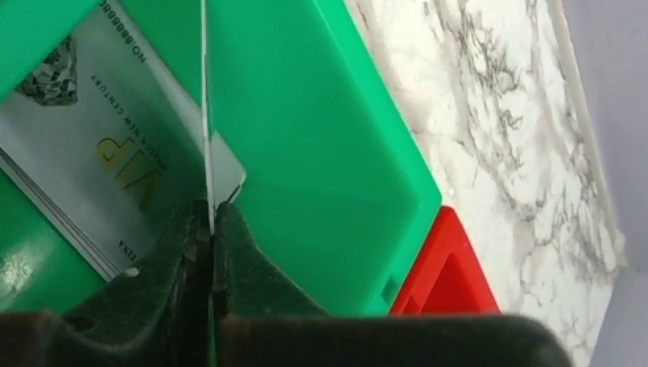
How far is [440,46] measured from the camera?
321mm

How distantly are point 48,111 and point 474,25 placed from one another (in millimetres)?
271

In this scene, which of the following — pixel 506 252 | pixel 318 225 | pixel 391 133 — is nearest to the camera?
pixel 391 133

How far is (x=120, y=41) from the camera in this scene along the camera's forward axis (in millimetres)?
158

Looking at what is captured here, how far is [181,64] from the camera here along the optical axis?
164mm

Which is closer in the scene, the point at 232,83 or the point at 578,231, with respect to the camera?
the point at 232,83

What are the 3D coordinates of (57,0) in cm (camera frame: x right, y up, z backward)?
(-4.1, 2.8, -8.2)

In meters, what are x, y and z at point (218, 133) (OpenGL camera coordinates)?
(-0.034, 0.016, -0.181)

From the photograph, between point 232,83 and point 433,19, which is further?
point 433,19

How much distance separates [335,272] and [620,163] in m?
0.482

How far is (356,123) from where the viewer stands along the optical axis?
145 millimetres

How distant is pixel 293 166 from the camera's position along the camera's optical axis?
17.3cm

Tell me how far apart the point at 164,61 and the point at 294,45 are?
55 mm

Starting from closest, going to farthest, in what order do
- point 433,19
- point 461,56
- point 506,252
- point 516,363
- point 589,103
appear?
point 516,363 → point 433,19 → point 461,56 → point 506,252 → point 589,103

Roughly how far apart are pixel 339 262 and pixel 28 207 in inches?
3.47

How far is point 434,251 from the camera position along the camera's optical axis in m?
0.172

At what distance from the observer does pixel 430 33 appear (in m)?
0.312

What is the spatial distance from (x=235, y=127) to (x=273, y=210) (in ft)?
0.094

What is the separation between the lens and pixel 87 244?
16.0 centimetres

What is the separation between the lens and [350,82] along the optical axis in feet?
0.444

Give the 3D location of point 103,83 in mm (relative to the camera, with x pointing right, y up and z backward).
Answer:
(-63, 28, -156)
